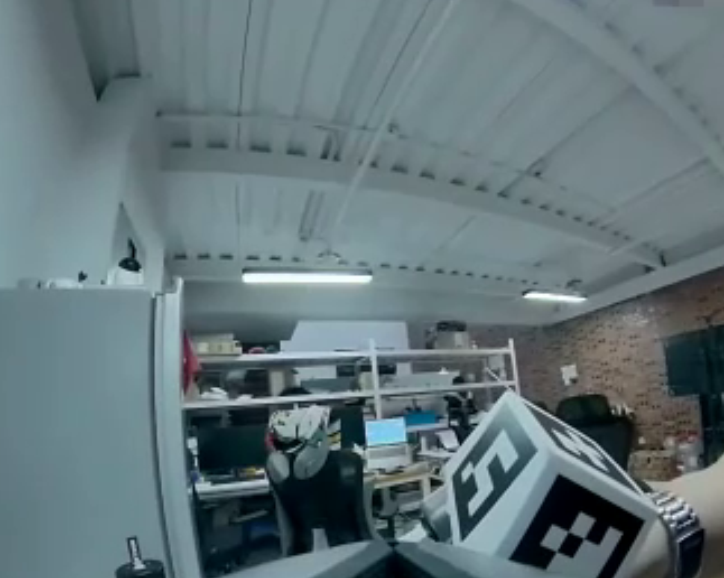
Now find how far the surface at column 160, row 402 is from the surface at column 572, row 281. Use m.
4.78 metres
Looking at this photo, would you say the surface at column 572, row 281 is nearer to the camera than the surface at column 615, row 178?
no
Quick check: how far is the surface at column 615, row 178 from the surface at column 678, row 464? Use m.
3.21 metres
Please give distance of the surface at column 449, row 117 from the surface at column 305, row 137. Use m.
0.90 metres
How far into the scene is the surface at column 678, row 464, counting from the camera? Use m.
2.57 metres
